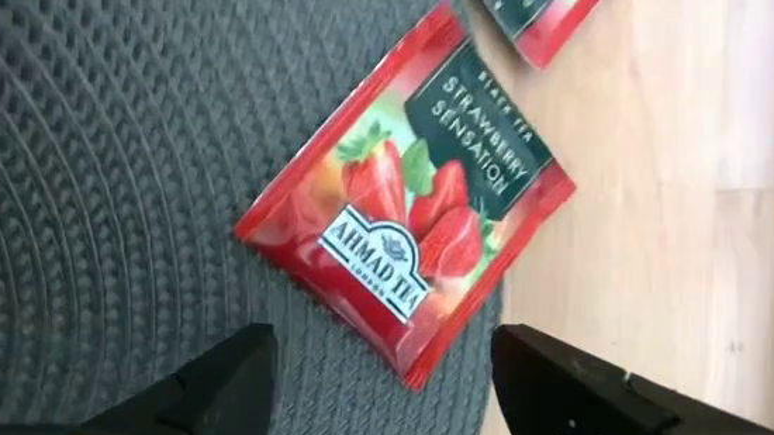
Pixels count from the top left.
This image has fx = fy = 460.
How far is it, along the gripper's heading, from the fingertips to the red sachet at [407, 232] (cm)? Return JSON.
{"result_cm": 1.0}
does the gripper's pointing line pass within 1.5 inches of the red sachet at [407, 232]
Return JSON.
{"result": true}
